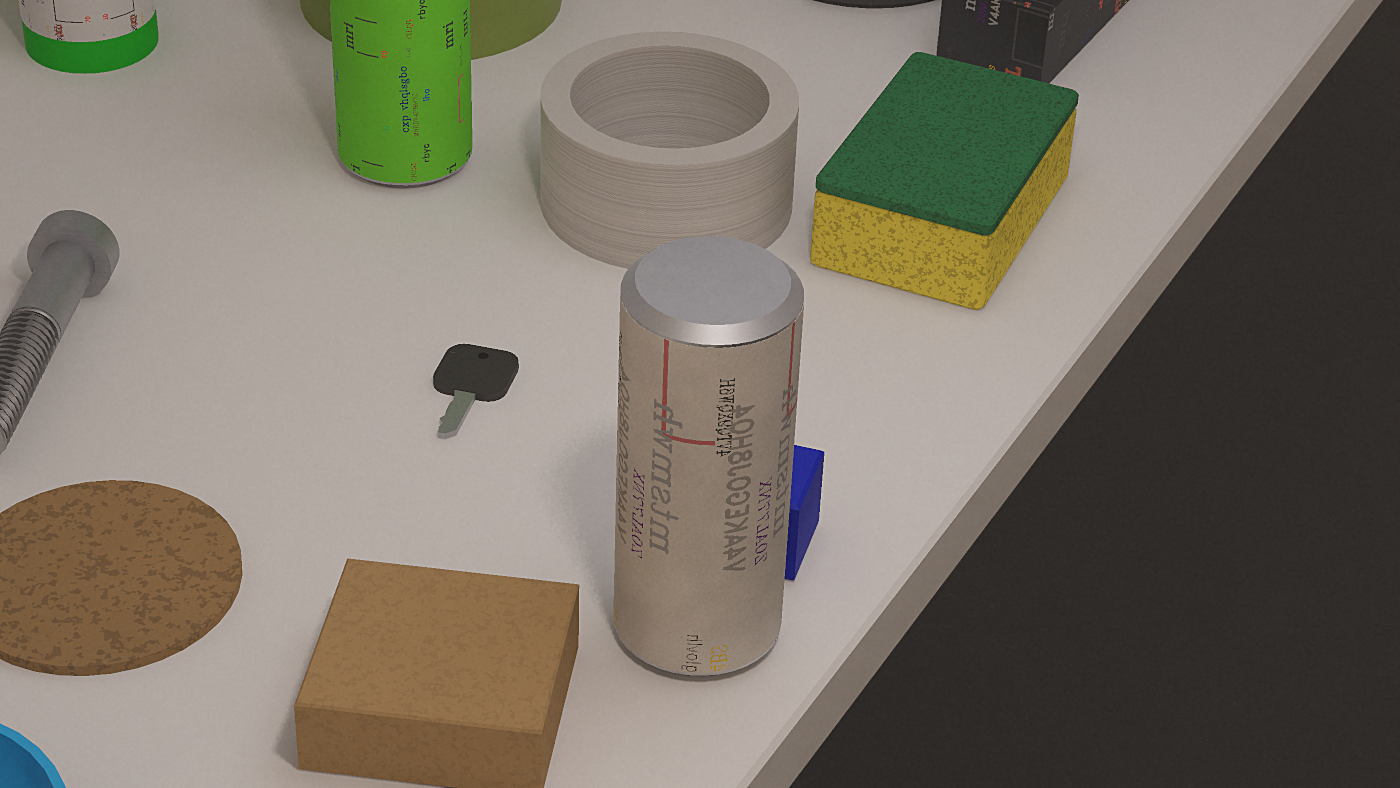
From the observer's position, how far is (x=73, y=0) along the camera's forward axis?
3.573ft

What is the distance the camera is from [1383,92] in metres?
2.991

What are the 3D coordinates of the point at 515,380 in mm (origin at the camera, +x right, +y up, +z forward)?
(-65, 5, 952)

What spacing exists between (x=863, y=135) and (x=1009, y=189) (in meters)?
0.063

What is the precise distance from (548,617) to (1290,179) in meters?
2.155

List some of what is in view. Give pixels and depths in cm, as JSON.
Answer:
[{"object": "coaster", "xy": [111, 576], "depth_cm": 85.4}, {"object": "can", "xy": [705, 452], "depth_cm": 77.4}]

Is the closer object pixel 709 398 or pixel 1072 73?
pixel 709 398

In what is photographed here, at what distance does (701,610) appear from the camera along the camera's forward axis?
0.811m

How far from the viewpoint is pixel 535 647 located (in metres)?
0.801

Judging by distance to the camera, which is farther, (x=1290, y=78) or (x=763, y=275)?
(x=1290, y=78)

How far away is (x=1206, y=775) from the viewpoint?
6.969 ft

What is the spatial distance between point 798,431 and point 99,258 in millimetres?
261

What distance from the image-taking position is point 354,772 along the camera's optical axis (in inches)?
31.17

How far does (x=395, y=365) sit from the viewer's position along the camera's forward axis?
3.137 feet

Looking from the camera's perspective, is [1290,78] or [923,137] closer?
[923,137]

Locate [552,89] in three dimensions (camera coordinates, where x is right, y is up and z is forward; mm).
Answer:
(-56, 116, 1019)

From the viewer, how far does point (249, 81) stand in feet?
3.640

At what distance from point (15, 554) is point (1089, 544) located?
158.9 centimetres
